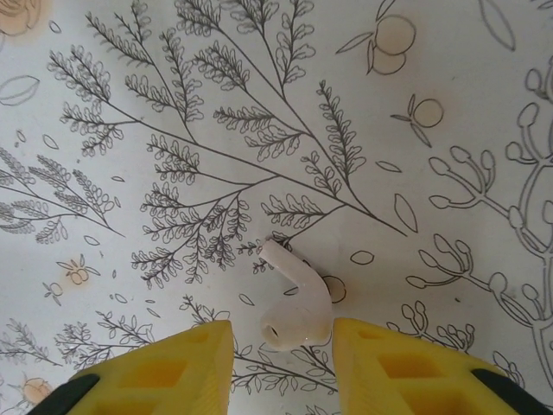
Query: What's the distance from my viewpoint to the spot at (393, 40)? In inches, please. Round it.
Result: 3 in.
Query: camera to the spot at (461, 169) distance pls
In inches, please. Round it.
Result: 3 in.
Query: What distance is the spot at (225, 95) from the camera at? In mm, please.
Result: 96 mm.
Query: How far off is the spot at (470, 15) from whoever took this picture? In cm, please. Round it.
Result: 8 cm.
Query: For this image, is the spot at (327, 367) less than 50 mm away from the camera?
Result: No.
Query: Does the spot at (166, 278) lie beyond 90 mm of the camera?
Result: Yes.
